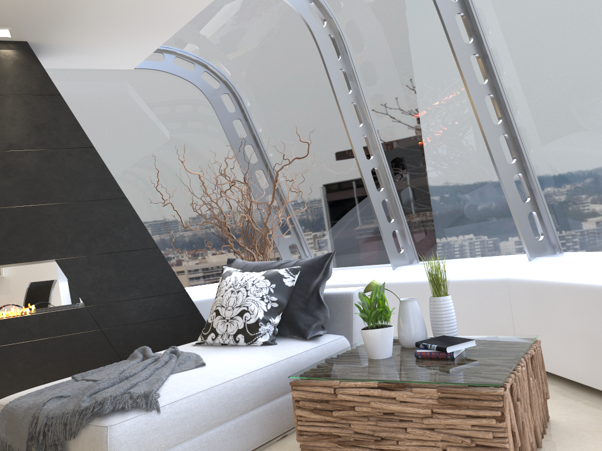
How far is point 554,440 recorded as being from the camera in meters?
2.37

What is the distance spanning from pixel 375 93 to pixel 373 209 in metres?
0.99

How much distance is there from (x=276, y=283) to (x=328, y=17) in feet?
7.86

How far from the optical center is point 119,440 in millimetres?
2057

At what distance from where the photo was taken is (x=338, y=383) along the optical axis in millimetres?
2287

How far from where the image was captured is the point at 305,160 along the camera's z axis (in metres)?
5.31

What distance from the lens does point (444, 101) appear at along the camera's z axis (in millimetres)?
4031

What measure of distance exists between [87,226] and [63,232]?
18 cm

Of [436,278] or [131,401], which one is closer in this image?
[131,401]

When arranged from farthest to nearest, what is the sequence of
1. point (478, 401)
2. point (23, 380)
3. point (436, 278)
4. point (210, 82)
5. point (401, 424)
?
point (210, 82) → point (23, 380) → point (436, 278) → point (401, 424) → point (478, 401)

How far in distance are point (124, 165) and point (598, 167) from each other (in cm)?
412

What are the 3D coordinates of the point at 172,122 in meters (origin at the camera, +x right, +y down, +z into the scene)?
(-1.34, -1.07, 5.42)

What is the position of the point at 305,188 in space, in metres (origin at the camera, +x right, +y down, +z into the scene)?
(0.05, -0.39, 5.45)

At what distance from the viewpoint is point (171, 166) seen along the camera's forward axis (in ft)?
17.7

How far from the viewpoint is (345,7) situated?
4.27 metres

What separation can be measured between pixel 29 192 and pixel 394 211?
9.92 feet

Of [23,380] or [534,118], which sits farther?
[23,380]

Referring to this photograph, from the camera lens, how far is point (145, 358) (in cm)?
297

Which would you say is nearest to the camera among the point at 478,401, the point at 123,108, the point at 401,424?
the point at 478,401

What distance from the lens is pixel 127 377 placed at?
2507mm

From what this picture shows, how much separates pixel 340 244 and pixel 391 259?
892 millimetres

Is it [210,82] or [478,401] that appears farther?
[210,82]

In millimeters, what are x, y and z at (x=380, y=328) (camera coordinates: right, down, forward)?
(390, 508, 2569)
